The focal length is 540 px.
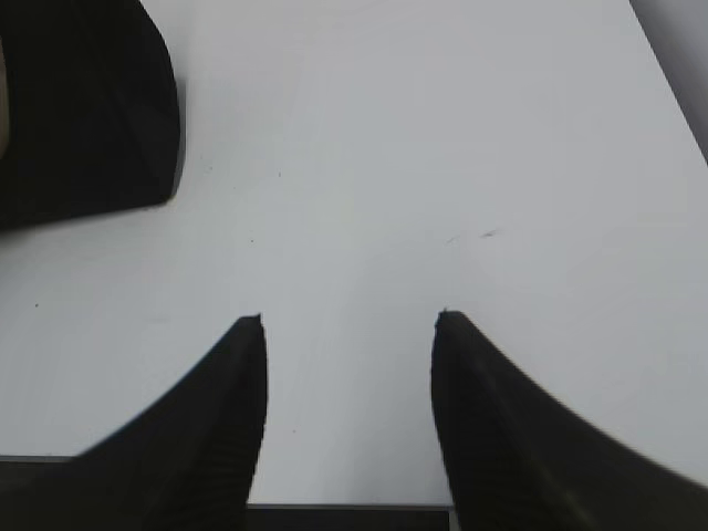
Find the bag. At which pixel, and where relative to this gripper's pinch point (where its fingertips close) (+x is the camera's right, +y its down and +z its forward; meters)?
(83, 100), offset (-0.179, -0.121, 0.240)

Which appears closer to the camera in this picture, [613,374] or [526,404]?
[526,404]

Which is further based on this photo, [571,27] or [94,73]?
[571,27]

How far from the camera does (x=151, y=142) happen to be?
0.406 metres

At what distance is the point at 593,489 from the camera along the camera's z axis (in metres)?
0.061

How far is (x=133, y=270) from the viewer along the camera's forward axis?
381 mm

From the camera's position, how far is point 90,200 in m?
0.403

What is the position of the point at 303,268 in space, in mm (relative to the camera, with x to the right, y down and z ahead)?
(-37, 16, 376)

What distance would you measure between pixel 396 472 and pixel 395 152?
237 mm

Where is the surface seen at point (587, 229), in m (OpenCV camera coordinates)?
(0.163, -0.011, 0.383)

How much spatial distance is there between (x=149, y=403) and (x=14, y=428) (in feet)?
0.261

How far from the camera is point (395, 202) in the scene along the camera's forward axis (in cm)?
40.2

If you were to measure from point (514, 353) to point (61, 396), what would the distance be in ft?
0.917

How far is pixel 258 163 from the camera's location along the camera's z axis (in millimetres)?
430

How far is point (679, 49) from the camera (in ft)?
1.641

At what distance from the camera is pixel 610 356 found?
1.094 feet

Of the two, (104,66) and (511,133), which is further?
(511,133)

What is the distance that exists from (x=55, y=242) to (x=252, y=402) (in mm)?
354
